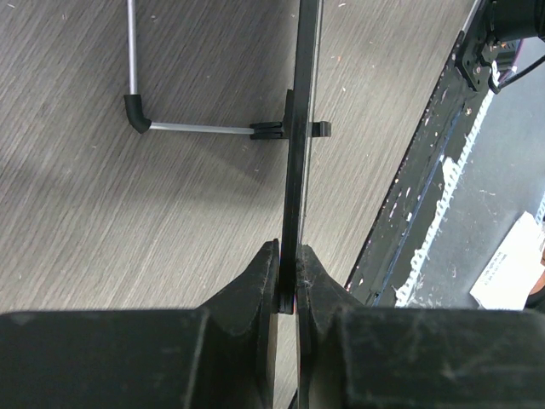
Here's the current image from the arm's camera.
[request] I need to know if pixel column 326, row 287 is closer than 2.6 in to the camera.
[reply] no
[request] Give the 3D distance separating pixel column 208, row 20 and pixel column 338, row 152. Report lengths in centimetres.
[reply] 17.5 cm or so.
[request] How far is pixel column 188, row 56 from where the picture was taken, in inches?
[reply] 10.7 in or so.
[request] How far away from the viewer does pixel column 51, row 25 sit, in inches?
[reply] About 8.8 in.
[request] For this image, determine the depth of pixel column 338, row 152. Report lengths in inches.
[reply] Roughly 14.8 in from the viewpoint.
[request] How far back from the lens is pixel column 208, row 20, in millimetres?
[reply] Approximately 275 mm.
